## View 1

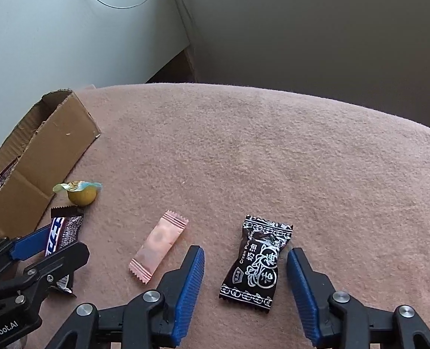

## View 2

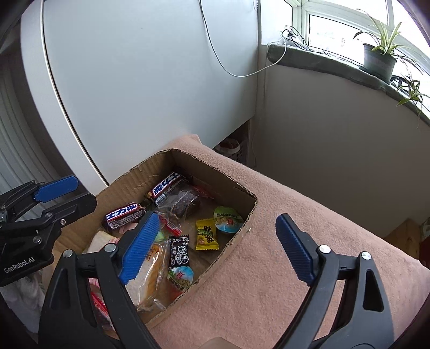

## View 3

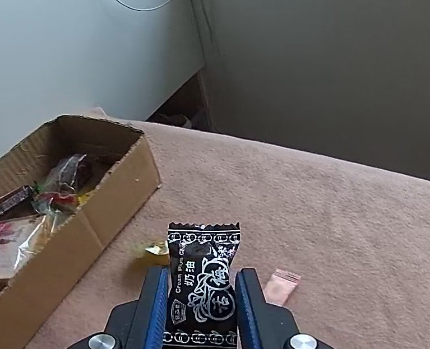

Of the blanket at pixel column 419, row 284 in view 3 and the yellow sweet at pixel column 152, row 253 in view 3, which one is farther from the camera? The yellow sweet
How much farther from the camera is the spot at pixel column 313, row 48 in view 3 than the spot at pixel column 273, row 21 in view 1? 197 mm
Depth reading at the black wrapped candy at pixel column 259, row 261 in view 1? Around 112 mm
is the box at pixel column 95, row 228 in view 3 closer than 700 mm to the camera Yes
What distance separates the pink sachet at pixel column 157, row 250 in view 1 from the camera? Around 134 mm
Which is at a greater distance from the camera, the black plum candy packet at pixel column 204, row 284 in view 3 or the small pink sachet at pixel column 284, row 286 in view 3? The small pink sachet
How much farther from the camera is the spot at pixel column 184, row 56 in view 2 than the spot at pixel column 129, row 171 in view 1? 99 mm
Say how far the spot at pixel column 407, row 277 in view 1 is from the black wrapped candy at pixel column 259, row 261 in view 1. Around 87 mm
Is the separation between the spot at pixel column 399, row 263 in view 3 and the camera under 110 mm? No
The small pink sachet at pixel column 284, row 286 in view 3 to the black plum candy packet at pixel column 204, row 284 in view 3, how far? Around 148 mm
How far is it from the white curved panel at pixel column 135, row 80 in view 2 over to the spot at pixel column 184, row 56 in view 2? Around 125 mm
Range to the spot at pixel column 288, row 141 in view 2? Around 641 mm
